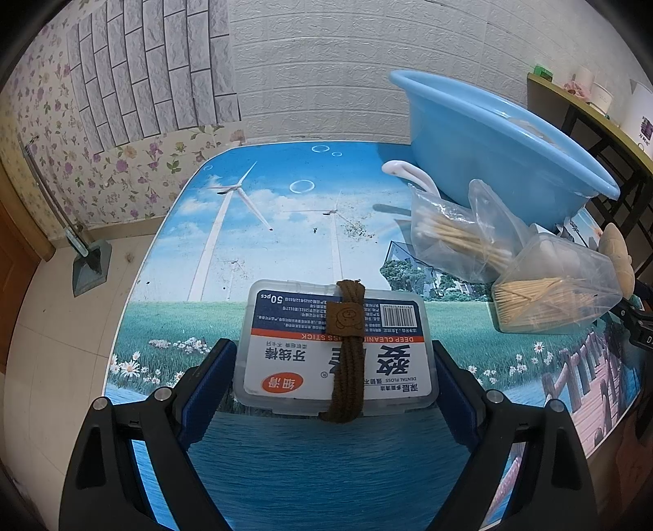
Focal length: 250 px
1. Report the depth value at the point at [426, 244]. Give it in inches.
6 inches
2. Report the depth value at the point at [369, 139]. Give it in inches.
27 inches
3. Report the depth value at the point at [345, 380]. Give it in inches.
3 inches
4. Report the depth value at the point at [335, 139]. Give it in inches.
27 inches
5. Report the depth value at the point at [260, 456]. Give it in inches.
3 inches
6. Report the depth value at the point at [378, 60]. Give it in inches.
19 inches
